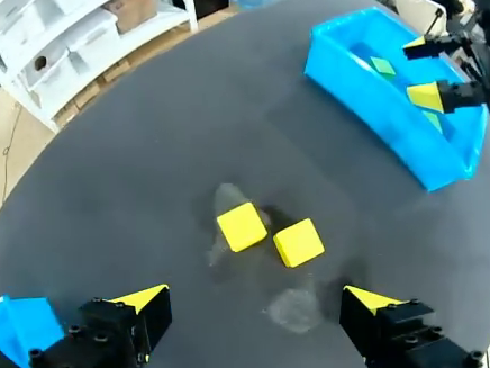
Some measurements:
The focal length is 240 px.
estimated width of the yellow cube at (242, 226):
3.1 cm
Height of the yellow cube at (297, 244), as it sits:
3.0 cm
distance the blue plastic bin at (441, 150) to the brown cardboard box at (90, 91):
159.0 cm
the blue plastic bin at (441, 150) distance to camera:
17.9 cm
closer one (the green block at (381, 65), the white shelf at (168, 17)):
the green block
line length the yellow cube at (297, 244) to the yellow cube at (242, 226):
4.6 cm
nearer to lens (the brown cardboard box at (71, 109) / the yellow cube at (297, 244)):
the yellow cube
